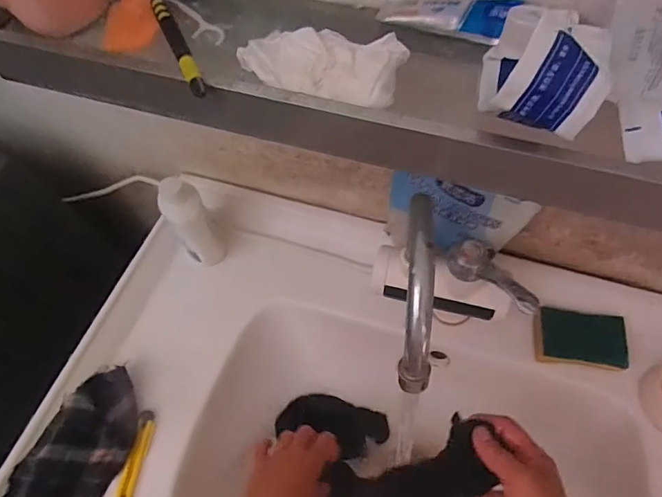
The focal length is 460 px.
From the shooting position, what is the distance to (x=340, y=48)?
0.312m

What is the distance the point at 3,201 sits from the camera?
0.629 metres

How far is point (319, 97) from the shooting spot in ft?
0.945

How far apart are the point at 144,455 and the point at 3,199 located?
15.00 inches

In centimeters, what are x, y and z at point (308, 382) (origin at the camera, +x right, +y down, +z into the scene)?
(-2.9, 18.0, 62.4)

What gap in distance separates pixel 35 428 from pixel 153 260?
225 millimetres

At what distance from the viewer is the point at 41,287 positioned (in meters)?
0.685

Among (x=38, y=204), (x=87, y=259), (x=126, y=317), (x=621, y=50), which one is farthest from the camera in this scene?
(x=87, y=259)

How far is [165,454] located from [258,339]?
0.528ft

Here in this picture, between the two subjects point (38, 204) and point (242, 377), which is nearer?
point (242, 377)

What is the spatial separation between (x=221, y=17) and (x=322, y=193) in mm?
266

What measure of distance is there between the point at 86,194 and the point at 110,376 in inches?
12.56

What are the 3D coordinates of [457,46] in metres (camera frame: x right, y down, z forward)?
(0.090, -0.142, 0.321)

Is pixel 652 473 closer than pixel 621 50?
No

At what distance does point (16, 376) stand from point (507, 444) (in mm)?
635

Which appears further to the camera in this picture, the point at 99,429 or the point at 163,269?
the point at 163,269

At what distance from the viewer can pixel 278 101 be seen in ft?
0.954

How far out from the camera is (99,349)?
0.567 metres

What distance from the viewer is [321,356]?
0.629 metres

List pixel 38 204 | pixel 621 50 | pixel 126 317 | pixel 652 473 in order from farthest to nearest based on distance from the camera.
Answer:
pixel 38 204, pixel 126 317, pixel 652 473, pixel 621 50

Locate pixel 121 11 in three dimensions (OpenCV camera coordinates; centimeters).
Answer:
(-15.8, -18.0, 36.2)

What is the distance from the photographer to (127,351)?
57.7 centimetres

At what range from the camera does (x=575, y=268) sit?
53.7cm
